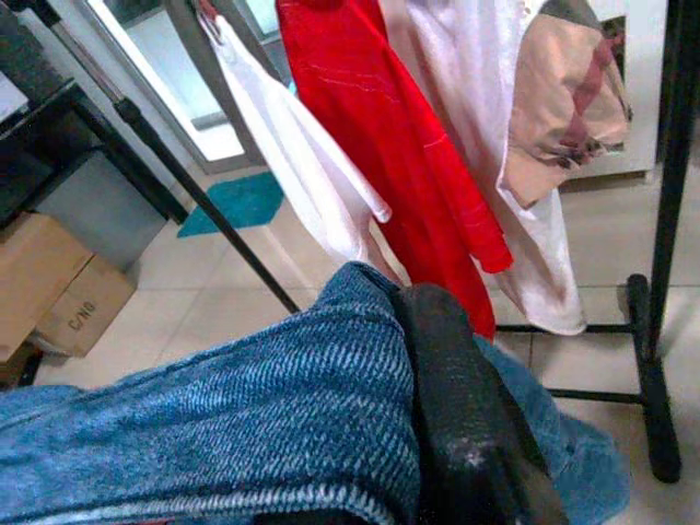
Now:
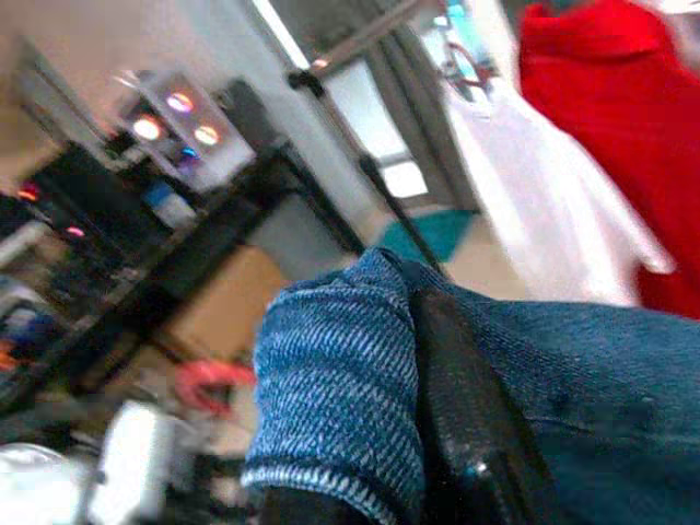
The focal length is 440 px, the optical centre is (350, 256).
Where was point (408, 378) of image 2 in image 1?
on the gripper
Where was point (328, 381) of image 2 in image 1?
on the gripper
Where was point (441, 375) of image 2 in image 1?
on the gripper
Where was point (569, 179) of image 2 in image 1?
[296, 127]
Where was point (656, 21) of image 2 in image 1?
out of view
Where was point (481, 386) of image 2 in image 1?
on the gripper
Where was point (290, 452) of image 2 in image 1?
on the gripper
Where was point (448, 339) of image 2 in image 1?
on the gripper
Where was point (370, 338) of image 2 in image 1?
on the gripper
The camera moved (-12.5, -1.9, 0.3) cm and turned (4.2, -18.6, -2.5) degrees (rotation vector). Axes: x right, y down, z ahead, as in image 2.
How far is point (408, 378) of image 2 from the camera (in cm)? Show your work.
Same point in image 1: it moves with the camera, so can't triangulate
Estimated depth: about 6.4 cm
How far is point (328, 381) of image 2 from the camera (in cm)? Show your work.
Same point in image 1: it moves with the camera, so can't triangulate
Estimated depth: about 6.1 cm
